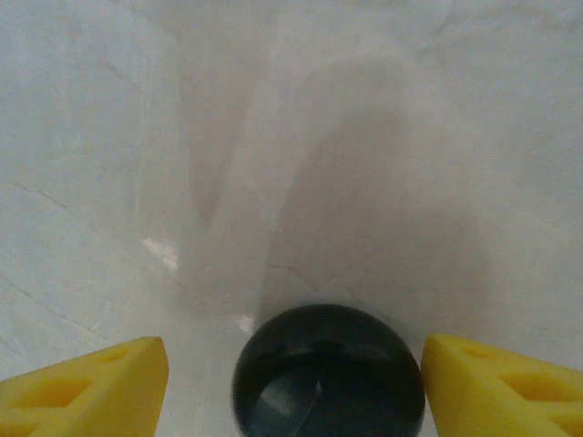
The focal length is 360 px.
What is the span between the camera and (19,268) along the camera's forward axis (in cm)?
10.9

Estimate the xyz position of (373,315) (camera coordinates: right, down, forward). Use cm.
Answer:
(2.4, 2.6, 9.8)

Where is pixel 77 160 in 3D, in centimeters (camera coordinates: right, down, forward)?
(-5.7, -1.6, 9.6)

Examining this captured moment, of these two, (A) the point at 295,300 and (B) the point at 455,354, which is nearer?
(B) the point at 455,354

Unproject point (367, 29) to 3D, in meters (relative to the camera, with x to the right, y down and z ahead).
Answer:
(0.018, -0.042, 0.078)

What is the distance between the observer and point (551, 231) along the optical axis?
8.5 centimetres

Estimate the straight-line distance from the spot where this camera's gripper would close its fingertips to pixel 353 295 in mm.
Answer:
22

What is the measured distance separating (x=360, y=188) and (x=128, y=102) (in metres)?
0.062

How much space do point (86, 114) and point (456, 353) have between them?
0.106m

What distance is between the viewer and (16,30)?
8.8 centimetres

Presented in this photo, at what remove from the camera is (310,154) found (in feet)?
0.287

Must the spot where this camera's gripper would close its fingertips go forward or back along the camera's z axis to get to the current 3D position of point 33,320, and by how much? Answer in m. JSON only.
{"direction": "forward", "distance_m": 0.022}

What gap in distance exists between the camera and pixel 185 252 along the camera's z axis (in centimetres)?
10.0

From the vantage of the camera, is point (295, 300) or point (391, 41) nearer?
point (391, 41)

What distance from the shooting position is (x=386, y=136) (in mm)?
84

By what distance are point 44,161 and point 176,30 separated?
5.2 centimetres

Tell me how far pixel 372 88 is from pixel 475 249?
1.86 inches

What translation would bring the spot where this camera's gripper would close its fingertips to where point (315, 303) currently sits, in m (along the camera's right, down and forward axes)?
(0.006, -0.012, 0.006)

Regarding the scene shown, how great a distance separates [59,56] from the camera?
0.089 meters

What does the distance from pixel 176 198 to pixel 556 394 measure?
9.3 centimetres

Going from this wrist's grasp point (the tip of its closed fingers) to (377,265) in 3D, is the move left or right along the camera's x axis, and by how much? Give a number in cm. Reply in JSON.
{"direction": "right", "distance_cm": 2.2}

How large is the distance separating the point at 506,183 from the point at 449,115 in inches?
0.83

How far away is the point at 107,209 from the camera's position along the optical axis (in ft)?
0.326

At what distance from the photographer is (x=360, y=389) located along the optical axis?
8.0 cm
